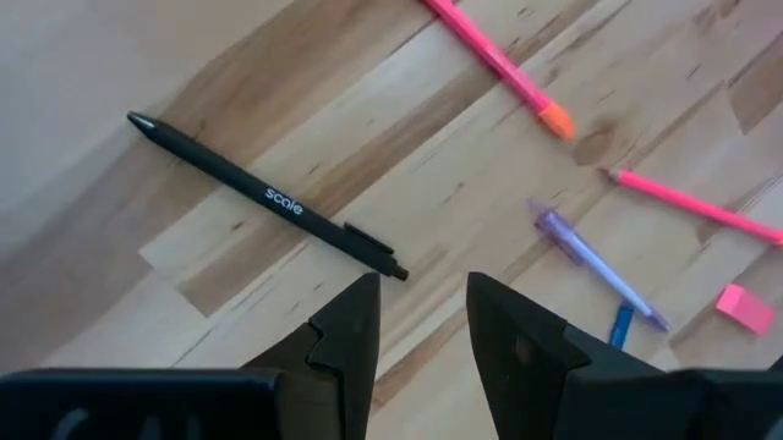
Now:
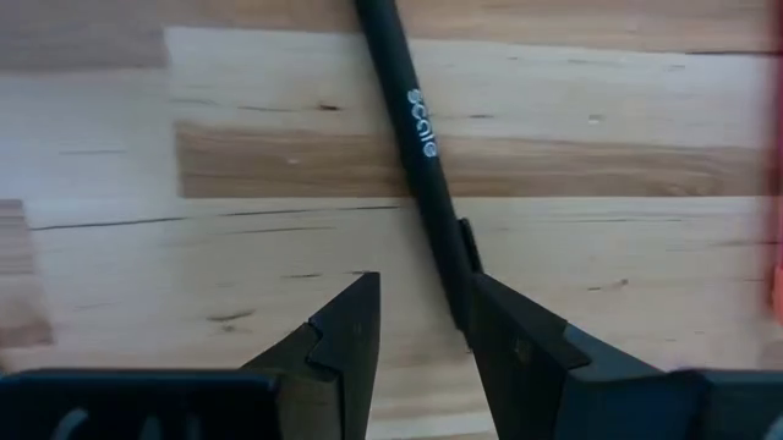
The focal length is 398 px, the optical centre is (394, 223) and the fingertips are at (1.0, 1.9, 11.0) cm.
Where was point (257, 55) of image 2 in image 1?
[186, 230]
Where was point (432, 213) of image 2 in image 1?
[326, 235]
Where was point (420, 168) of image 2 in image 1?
[301, 220]
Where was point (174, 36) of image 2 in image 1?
[144, 251]
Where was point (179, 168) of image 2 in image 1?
[194, 305]
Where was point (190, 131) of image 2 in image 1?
[184, 285]
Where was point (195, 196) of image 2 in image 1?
[212, 312]
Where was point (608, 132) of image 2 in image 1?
[384, 123]
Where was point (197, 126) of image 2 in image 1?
[187, 281]
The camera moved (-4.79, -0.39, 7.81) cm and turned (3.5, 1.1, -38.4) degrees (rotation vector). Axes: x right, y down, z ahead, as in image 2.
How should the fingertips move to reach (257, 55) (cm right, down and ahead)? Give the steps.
Same point in image 1: (186, 230)
Lens distortion: small
Without the rotation = (186, 230) rotated by (-3.5, -1.1, 38.4) degrees = (211, 119)
Disparity in y = 119 - 55 = 64 px
Pixels from centre = 119 - 223 = -104 px
Depth = (focal length * move down - pixels from centre * move ahead) / disparity = (398 * (-0.39) - (-104) * 7.81) / 64 = (-155.22 - (-812.24)) / 64 = 657.02 / 64 = 10.3 cm
Right of the camera = (x - centre x) * depth / focal length = (257 - 394) * 10.3 / 398 = -3.5 cm
Down from the camera = (y - centre y) * depth / focal length = (55 - 223) * 10.3 / 398 = -4.3 cm
Offset = (right, down, depth) - fingertips = (-3.5, -4.3, 10.3) - (1.0, 1.9, 11.0) = (-4.5, -6.2, -0.7) cm
Between the fingers? no
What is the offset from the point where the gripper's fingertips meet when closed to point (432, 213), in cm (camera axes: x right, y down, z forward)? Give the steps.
Same point in image 1: (326, 235)
Lens distortion: small
Without the rotation = (326, 235) rotated by (-3.5, -1.1, 38.4) degrees = (318, 210)
Disparity in x = 318 - 432 = -114 px
Pixels from centre = 318 - 394 = -76 px
Depth = (focal length * move right - pixels from centre * move ahead) / disparity = (398 * (-4.79) - (-76) * 7.81) / (-114) = (-1906.42 - (-593.56)) / (-114) = -1312.86 / (-114) = 11.5 cm
Right of the camera = (x - centre x) * depth / focal length = (432 - 394) * 11.5 / 398 = 1.1 cm
Down from the camera = (y - centre y) * depth / focal length = (213 - 223) * 11.5 / 398 = -0.3 cm
Offset = (right, down, depth) - fingertips = (1.1, -0.3, 11.5) - (1.0, 1.9, 11.0) = (0.1, -2.2, 0.5) cm
Between the fingers? no
